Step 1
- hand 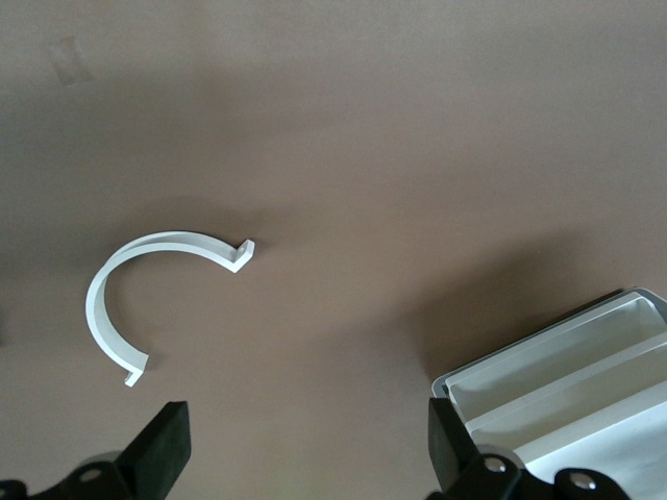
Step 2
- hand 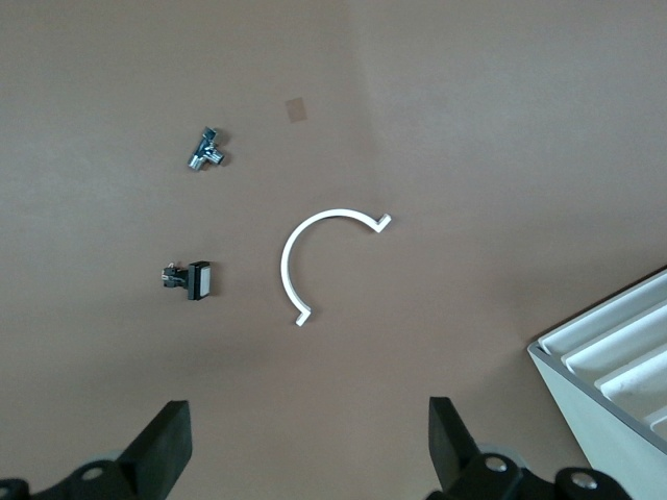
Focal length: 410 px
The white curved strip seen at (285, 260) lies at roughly 55.7 cm from the camera.
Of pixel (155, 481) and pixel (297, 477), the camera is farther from pixel (297, 477).
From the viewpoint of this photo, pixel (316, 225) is 57.0 cm away.
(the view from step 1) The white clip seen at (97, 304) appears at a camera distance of 36.9 cm.
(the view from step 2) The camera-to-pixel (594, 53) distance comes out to 54.8 cm.
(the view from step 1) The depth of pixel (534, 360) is 47.8 cm.
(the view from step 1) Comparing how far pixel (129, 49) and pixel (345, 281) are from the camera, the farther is pixel (345, 281).
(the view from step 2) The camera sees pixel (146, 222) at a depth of 56.3 cm.
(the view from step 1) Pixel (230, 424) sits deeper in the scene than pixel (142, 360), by 7.4 cm.
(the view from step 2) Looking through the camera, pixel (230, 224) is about 56.6 cm away.
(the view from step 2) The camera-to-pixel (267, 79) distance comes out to 54.1 cm.
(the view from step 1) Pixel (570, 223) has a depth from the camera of 42.8 cm.
